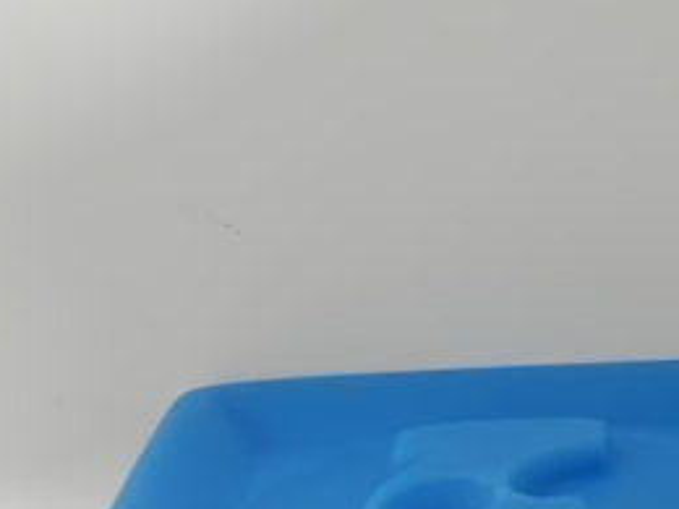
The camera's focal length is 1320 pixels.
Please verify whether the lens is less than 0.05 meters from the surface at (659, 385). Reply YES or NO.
NO

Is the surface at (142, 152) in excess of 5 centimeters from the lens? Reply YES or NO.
YES

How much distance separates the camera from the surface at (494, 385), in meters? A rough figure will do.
0.11

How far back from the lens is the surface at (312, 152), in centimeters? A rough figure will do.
11

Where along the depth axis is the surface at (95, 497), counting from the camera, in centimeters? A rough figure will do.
12

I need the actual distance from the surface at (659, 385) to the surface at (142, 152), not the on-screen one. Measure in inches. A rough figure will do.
2

